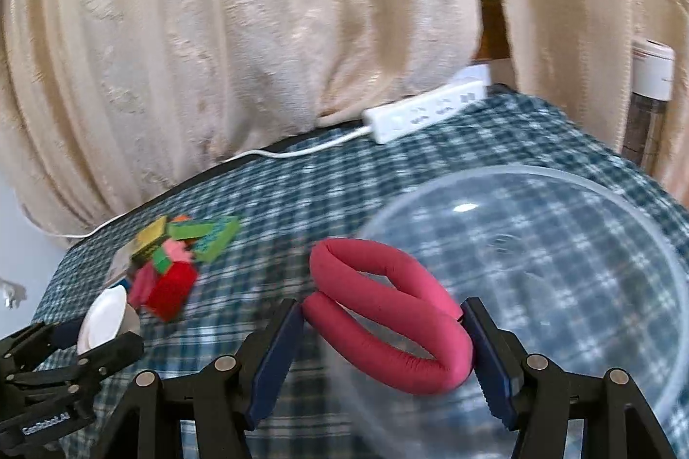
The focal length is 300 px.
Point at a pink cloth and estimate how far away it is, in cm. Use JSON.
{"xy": [418, 309], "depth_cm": 10.2}
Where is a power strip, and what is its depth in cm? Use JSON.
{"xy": [394, 121], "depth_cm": 37.6}
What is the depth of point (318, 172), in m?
0.372
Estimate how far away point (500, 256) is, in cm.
20.6
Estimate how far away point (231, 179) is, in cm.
43.7
